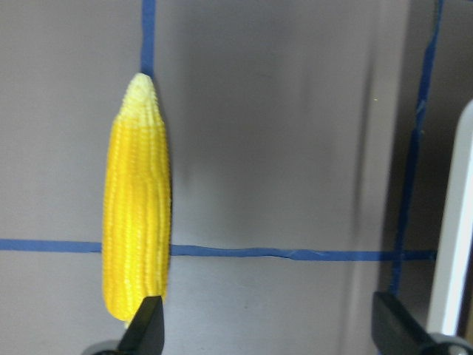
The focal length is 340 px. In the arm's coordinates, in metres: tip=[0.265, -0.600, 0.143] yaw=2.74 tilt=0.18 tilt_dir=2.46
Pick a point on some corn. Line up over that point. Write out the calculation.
Corn: pixel (137, 200)
Going straight down, the gripper lands at: (225, 217)
Error right in the picture ≈ -0.068 m
Error up in the picture ≈ 0.030 m
Picture right, in the arm's axes = (cos(yaw), sin(yaw)) = (cos(2.74), sin(2.74)) = (-0.920, 0.391)
Picture up, in the arm's axes = (-sin(yaw), cos(yaw)) = (-0.391, -0.920)
Move = error right × picture right + error up × picture up = -0.068 × (-0.920, 0.391) + 0.030 × (-0.391, -0.920) = (0.051, -0.054) m
Target = tip + move = (0.265, -0.600) + (0.051, -0.054) = (0.316, -0.654) m
Distance to move = √(0.051² + (-0.054)²) = 0.074 m
Lined up to begin with (within 0.02 m)? 0.074 ≥ 0.02, so no
